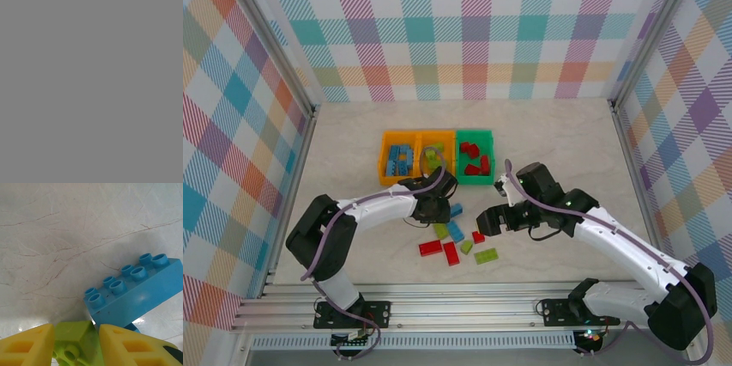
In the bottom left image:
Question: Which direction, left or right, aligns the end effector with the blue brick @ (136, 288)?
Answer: right

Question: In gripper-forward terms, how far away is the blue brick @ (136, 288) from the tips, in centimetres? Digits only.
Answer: 0.8

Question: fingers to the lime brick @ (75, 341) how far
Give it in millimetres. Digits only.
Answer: 7

